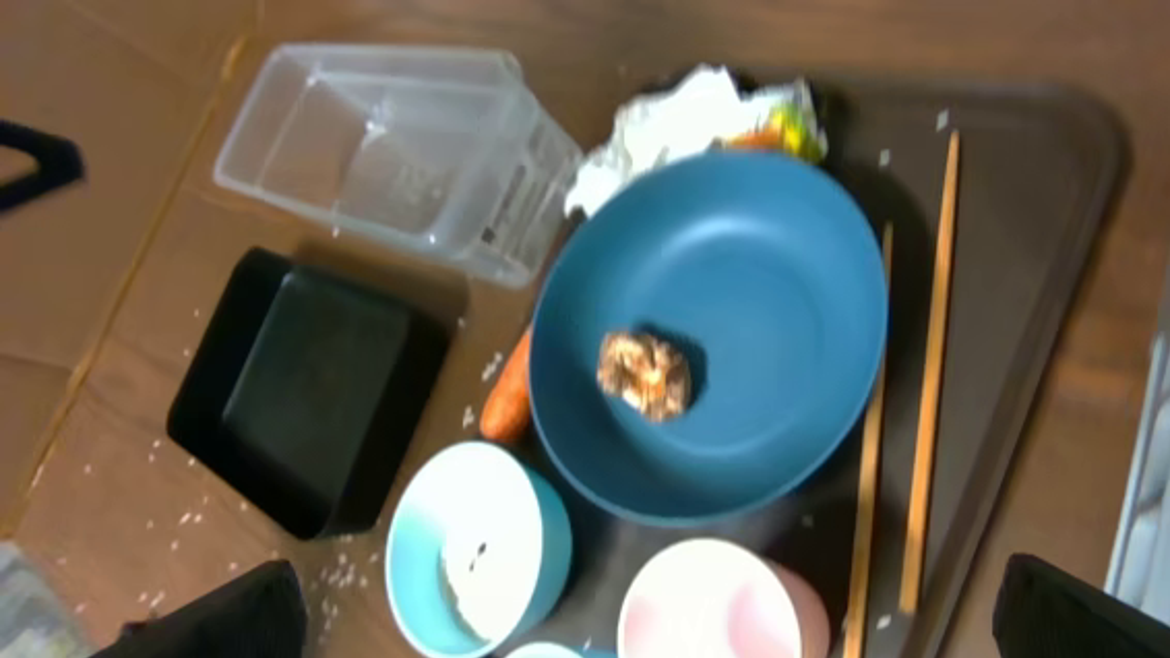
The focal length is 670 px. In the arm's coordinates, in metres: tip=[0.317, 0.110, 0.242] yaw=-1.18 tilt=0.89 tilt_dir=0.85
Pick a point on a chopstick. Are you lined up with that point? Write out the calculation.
Chopstick: at (920, 487)
Spot straight below the gripper: (925, 610)
Offset right in the image ~ 0.005 m
Offset up in the image ~ 0.054 m
Image right, in the arm's axes = (cos(yaw), sin(yaw)) = (cos(-1.18), sin(-1.18)) = (0.381, -0.925)
Image up, in the arm's axes = (-sin(yaw), cos(yaw)) = (0.925, 0.381)
Move = offset right * image right + offset up * image up = 0.005 * (0.381, -0.925) + 0.054 * (0.925, 0.381) = (0.052, 0.016) m
Target = tip + move = (0.317, 0.110) + (0.052, 0.016) = (0.369, 0.126) m
Distance to move = sqrt(0.052**2 + 0.016**2) = 0.054 m
Lined up (within 0.02 m)? 0.054 >= 0.02, so no
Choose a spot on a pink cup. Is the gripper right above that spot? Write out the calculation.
Pink cup: at (724, 640)
Spot straight below the gripper: (925, 610)
Offset right in the image ~ -0.062 m
Offset up in the image ~ -0.011 m
Image right, in the arm's axes = (cos(yaw), sin(yaw)) = (cos(-1.18), sin(-1.18)) = (0.381, -0.925)
Image up, in the arm's axes = (-sin(yaw), cos(yaw)) = (0.925, 0.381)
Move = offset right * image right + offset up * image up = -0.062 * (0.381, -0.925) + (-0.011) * (0.925, 0.381) = (-0.034, 0.053) m
Target = tip + move = (0.317, 0.110) + (-0.034, 0.053) = (0.283, 0.163) m
Distance to move = sqrt((-0.034)**2 + 0.053**2) = 0.063 m
Lined up (within 0.02 m)? 0.063 >= 0.02, so no
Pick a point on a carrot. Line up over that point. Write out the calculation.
Carrot: at (507, 412)
Spot straight below the gripper: (925, 610)
Offset right in the image ~ -0.229 m
Offset up in the image ~ 0.115 m
Image right, in the arm's axes = (cos(yaw), sin(yaw)) = (cos(-1.18), sin(-1.18)) = (0.381, -0.925)
Image up, in the arm's axes = (-sin(yaw), cos(yaw)) = (0.925, 0.381)
Move = offset right * image right + offset up * image up = -0.229 * (0.381, -0.925) + 0.115 * (0.925, 0.381) = (0.019, 0.256) m
Target = tip + move = (0.317, 0.110) + (0.019, 0.256) = (0.336, 0.366) m
Distance to move = sqrt(0.019**2 + 0.256**2) = 0.257 m
Lined up before moving (within 0.02 m)? 0.257 >= 0.02, so no
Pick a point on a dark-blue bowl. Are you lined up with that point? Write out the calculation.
Dark-blue bowl: at (724, 259)
Spot straight below the gripper: (925, 610)
Offset right in the image ~ -0.087 m
Offset up in the image ~ 0.194 m
Image right, in the arm's axes = (cos(yaw), sin(yaw)) = (cos(-1.18), sin(-1.18)) = (0.381, -0.925)
Image up, in the arm's axes = (-sin(yaw), cos(yaw)) = (0.925, 0.381)
Move = offset right * image right + offset up * image up = -0.087 * (0.381, -0.925) + 0.194 * (0.925, 0.381) = (0.146, 0.154) m
Target = tip + move = (0.317, 0.110) + (0.146, 0.154) = (0.463, 0.264) m
Distance to move = sqrt(0.146**2 + 0.154**2) = 0.212 m
Lined up (within 0.02 m)? 0.212 >= 0.02, so no
